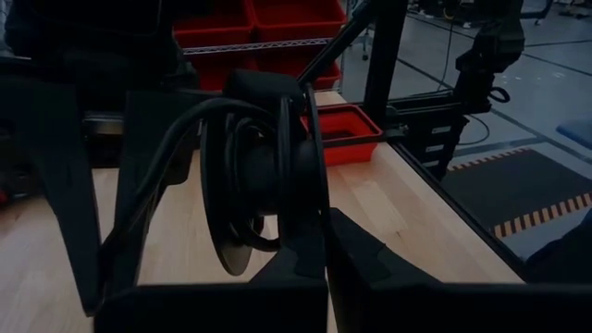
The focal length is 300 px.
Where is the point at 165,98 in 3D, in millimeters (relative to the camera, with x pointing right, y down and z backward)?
(-56, -30, -126)

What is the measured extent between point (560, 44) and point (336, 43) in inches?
193.49

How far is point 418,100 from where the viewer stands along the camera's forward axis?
0.635m

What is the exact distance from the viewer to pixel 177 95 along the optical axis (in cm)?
12.9

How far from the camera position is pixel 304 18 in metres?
1.807

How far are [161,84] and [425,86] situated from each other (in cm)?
308.1

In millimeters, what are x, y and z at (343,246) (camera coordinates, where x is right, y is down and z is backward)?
(12, 20, -76)

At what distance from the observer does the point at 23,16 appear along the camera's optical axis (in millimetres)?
114

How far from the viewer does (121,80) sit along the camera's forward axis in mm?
132

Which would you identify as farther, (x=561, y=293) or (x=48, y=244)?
(x=48, y=244)

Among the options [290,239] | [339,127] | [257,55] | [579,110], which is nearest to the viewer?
[290,239]

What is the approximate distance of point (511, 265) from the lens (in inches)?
12.91

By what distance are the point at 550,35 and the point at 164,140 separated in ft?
19.085

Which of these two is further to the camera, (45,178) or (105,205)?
(105,205)

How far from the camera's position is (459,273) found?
0.321 m

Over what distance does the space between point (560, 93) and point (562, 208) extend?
1.887 meters

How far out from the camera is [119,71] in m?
0.131

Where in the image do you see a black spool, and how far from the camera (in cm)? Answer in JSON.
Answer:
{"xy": [254, 176], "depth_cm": 11.9}
